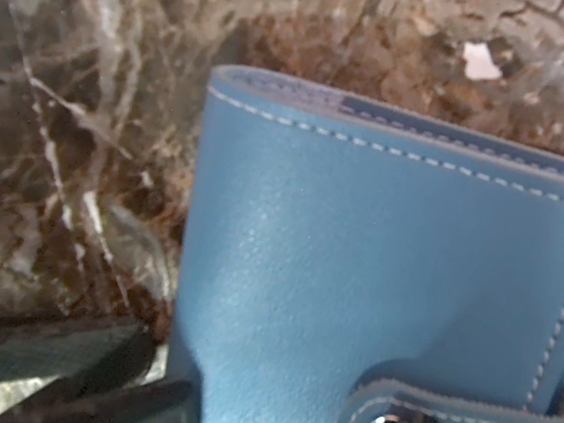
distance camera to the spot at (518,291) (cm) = 8.5
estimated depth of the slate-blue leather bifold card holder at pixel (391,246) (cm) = 8.8
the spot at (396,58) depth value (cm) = 9.1
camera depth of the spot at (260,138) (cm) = 8.7
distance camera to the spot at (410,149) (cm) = 8.2
